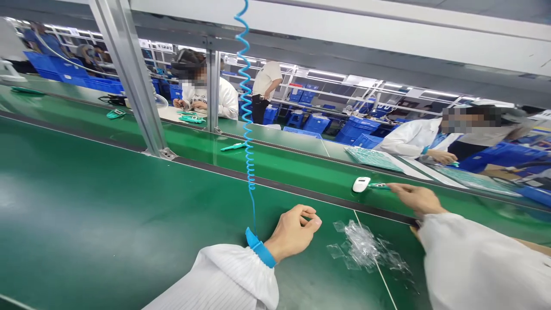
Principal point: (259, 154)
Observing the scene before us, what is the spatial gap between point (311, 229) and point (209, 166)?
376 mm

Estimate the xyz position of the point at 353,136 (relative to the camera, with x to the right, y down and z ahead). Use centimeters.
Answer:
(199.2, -50.5, 283.4)

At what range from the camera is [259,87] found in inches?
75.37

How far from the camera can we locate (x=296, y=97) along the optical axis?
5516 millimetres

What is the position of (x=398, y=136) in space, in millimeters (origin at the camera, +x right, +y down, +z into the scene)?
(998, -173, 961)

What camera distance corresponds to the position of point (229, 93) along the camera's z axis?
3.154 ft

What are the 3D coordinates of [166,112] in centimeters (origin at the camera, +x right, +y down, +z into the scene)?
(-61.8, -37.0, 88.1)

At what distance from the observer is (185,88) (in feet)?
3.30

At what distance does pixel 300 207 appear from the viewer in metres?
0.30

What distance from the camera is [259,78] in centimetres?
188.3

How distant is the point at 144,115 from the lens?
35.2cm

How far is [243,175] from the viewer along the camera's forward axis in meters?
0.45

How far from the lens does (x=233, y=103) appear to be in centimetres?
101.1
